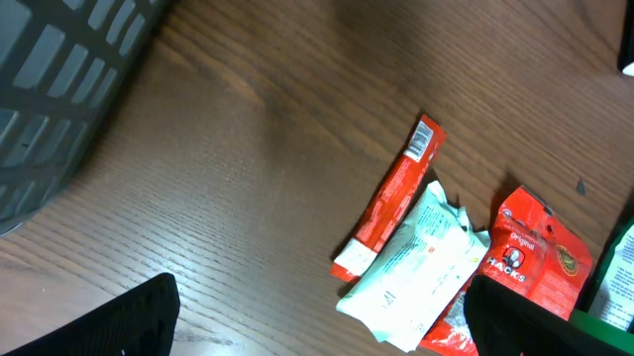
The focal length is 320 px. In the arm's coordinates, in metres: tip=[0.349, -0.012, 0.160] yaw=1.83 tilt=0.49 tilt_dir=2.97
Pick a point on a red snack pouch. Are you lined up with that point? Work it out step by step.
Red snack pouch: pixel (381, 218)
Spot straight below the gripper: (272, 216)
Error right in the picture ≈ 0.090 m
Error up in the picture ≈ -0.001 m
Picture right, in the arm's axes = (cos(yaw), sin(yaw)) = (cos(1.83), sin(1.83)) = (-0.256, 0.967)
Picture up, in the arm's axes = (-sin(yaw), cos(yaw)) = (-0.967, -0.256)
Move = error right × picture right + error up × picture up = 0.090 × (-0.256, 0.967) + (-0.001) × (-0.967, -0.256) = (-0.022, 0.087) m
New position = tip + move = (0.349, -0.012) + (-0.022, 0.087) = (0.327, 0.075) m
Distance to move = √((-0.022)² + 0.087²) = 0.090 m
Lined up (within 0.02 m)? 0.090 ≥ 0.02, so no
